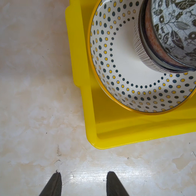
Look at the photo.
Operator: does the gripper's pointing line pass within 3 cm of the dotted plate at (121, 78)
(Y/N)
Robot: N
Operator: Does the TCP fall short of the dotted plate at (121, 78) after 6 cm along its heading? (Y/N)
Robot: Y
